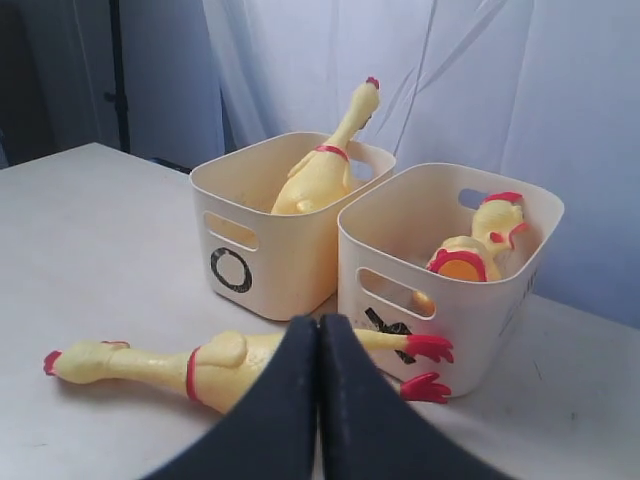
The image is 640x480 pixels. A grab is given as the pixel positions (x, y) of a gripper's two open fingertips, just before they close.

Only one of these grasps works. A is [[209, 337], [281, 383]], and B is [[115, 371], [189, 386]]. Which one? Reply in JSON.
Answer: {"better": "A", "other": "too_narrow"}

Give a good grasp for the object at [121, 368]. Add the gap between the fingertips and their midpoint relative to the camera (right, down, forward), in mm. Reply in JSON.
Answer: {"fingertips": [[141, 412], [161, 350]], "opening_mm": 75, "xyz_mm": [-154, 148, 459]}

